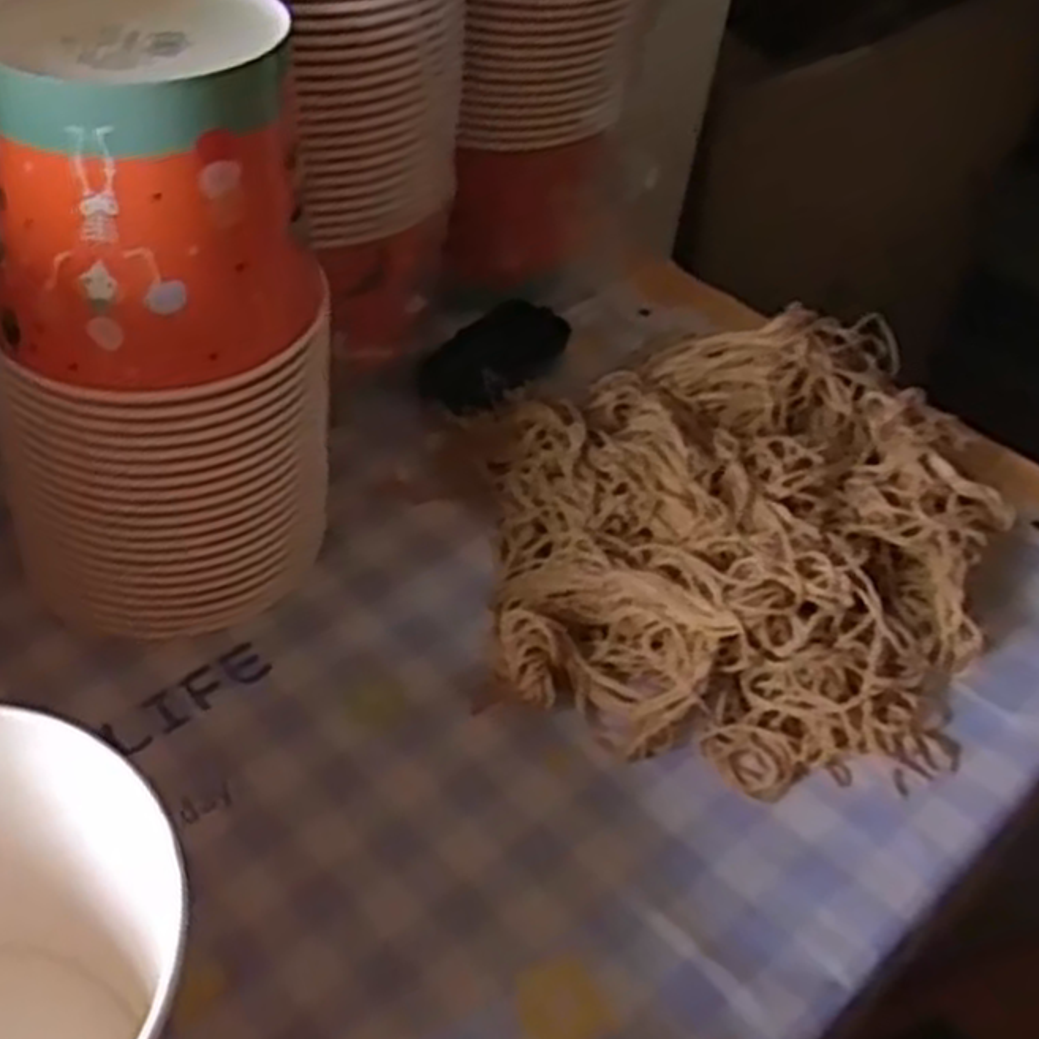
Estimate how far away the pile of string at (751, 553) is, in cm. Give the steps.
Endpoints: (498, 524), (1011, 524)
Actual span ≈ 26.5 cm
Span in the image = 1011 - 498 = 513 px
Focal length ≈ 1250 px
Depth = focal length * actual span / span in the image = 1250 * 26.5 / 513 = 64.6 cm
